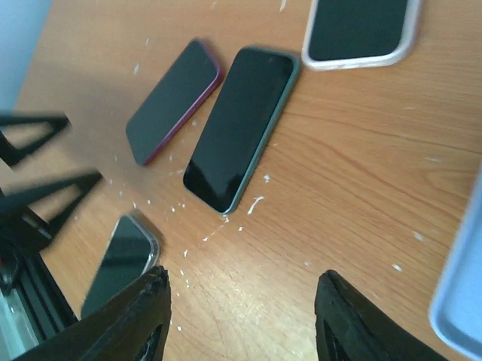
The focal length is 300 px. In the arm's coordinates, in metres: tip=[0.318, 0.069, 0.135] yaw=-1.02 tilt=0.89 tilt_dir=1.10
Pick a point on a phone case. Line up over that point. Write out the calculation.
Phone case: at (352, 64)
Going straight down, the gripper lands at: (350, 264)
Offset right in the picture ≈ 0.018 m
Offset up in the picture ≈ 0.140 m
Picture right, in the arm's axes = (cos(yaw), sin(yaw)) = (cos(-1.02), sin(-1.02)) = (0.523, -0.852)
Picture up, in the arm's axes = (-sin(yaw), cos(yaw)) = (0.852, 0.523)
Move = offset right · picture right + offset up · picture up = 0.018 · (0.523, -0.852) + 0.140 · (0.852, 0.523) = (0.129, 0.058) m
Goal = tip + move = (0.318, 0.069) + (0.129, 0.058) = (0.447, 0.127) m
Distance to move = √(0.129² + 0.058²) = 0.141 m
Lined up before the move (within 0.02 m)? 0.141 ≥ 0.02, so no
